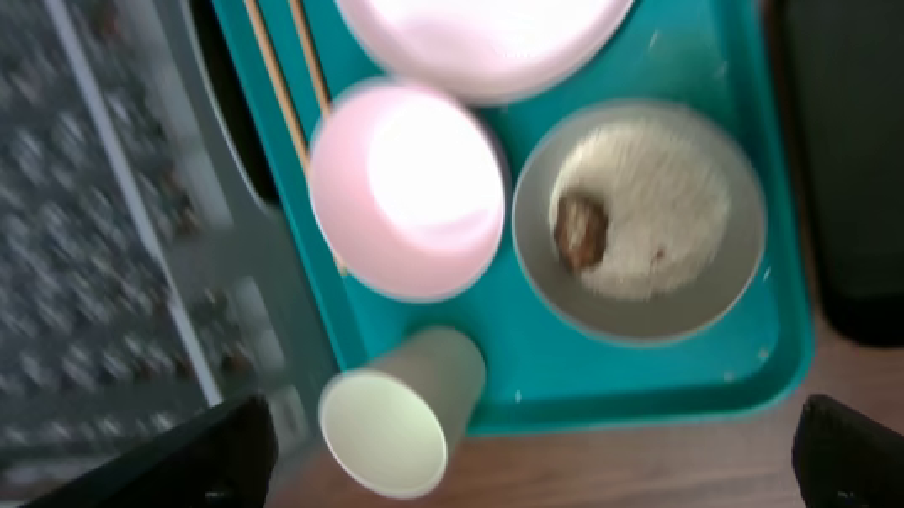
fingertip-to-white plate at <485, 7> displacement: 2.6 centimeters left, then 5.6 centimeters up, then 24.9 centimeters forward.
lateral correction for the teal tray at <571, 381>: Right.
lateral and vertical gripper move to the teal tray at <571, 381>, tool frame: 2.4 centimeters right, then 16.2 centimeters down.
